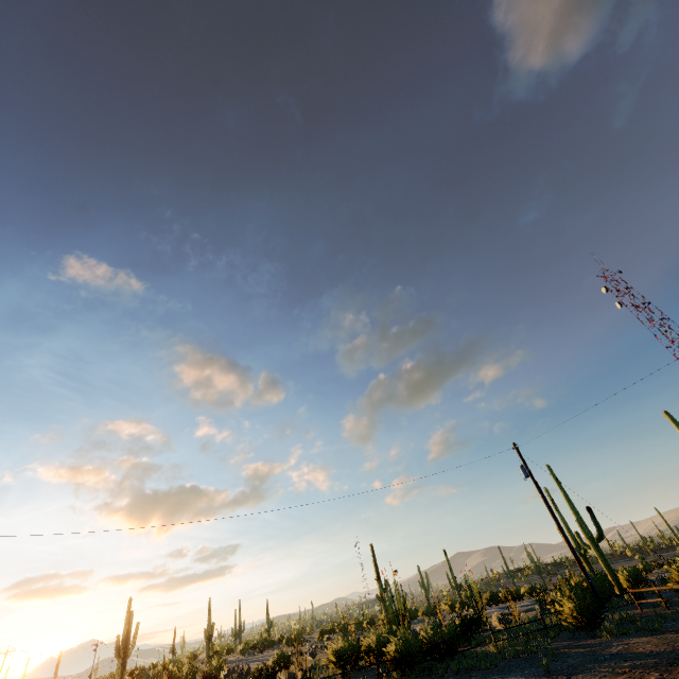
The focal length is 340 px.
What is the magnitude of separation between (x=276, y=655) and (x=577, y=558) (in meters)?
21.6

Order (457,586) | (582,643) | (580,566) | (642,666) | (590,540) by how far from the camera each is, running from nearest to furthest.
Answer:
(642,666), (582,643), (580,566), (590,540), (457,586)

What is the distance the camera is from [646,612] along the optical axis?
1623cm

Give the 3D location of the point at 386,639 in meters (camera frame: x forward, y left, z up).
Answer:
(18.89, -2.63, -16.68)

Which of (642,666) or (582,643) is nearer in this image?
(642,666)

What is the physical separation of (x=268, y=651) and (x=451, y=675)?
2431 inches

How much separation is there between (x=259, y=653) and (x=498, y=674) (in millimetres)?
66990

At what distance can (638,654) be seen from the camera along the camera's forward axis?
33.2 ft

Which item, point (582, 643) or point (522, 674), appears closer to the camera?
point (522, 674)

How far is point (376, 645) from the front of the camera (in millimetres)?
18641

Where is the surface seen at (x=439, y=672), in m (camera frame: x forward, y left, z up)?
(12.51, -3.69, -12.25)

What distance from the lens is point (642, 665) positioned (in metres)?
8.86

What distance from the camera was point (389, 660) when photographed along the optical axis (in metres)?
13.8

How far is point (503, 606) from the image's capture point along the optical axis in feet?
132

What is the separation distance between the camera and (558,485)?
2741cm

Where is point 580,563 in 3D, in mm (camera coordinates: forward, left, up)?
(17578, -12497, -11618)

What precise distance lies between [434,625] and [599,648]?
6.34 m

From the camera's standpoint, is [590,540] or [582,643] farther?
[590,540]

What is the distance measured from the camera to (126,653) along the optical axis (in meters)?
35.8

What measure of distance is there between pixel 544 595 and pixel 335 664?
58.9ft

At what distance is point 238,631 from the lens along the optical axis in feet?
254

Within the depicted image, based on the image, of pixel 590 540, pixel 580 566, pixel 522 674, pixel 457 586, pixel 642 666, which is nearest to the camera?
pixel 642 666

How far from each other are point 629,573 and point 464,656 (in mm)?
19708
